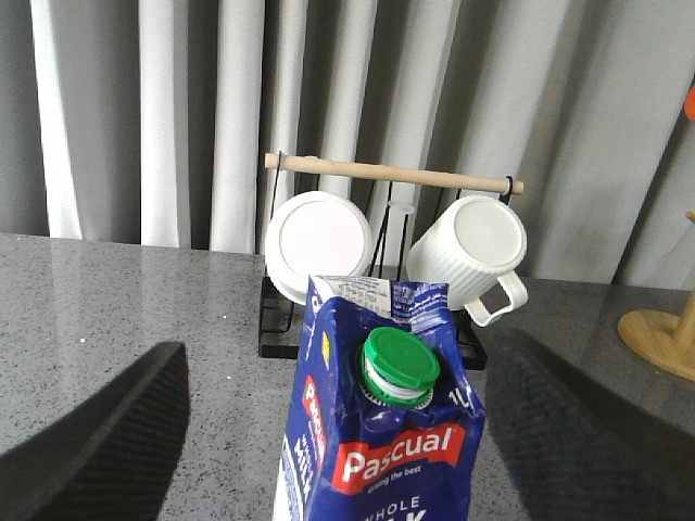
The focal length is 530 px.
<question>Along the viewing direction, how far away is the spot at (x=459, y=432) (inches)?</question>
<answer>approx. 8.0 inches</answer>
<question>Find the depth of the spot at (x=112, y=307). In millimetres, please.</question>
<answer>approx. 541 millimetres</answer>
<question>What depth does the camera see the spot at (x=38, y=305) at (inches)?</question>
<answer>approx. 20.8 inches</answer>
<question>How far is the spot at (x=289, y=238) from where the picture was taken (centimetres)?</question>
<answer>approx. 42.9 centimetres</answer>
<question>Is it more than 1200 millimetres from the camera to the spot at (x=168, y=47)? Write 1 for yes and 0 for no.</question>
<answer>0</answer>
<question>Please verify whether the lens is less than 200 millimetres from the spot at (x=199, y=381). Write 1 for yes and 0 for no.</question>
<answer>0</answer>
